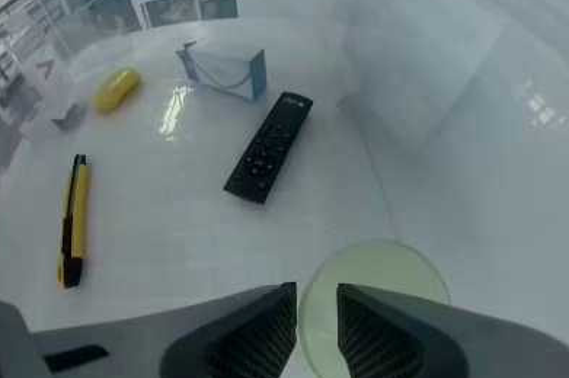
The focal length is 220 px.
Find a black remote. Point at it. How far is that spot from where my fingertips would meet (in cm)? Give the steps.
Where the fingertips would meet: at (302, 285), depth ≈ 10.7 cm
Black remote: at (268, 146), depth ≈ 22.9 cm
Ahead = object depth - fingertip depth = 22.9 - 10.7 = 12.2 cm
Right of the fingertips ≈ -4.4 cm
Down from the fingertips ≈ -9.2 cm
Distance = √(ahead² + right² + down²) = √(12.2² + (-4.4)² + (-9.2)²) = 15.9 cm
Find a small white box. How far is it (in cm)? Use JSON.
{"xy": [226, 67], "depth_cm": 24.5}
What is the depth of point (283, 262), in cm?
19.0
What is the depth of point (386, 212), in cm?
22.3
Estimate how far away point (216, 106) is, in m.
0.268
